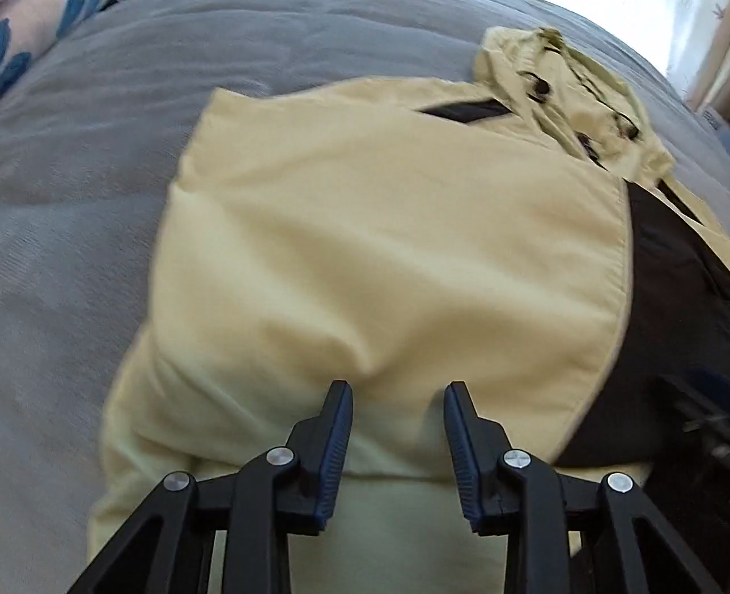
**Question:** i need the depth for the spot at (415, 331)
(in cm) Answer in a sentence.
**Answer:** Looking through the camera, the spot at (415, 331) is about 13.0 centimeters away.

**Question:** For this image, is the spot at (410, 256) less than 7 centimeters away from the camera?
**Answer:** no

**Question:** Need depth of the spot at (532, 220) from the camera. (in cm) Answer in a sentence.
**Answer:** In camera coordinates, the spot at (532, 220) has a depth of 16.7 centimeters.

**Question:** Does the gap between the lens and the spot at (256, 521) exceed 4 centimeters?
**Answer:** yes

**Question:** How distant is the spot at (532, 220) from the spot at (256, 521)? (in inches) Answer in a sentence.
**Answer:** The 3D distance between the spot at (256, 521) and the spot at (532, 220) comes to 7.0 inches.

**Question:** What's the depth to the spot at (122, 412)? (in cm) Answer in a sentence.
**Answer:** From the viewpoint of this photo, the spot at (122, 412) is 10.1 centimeters away.

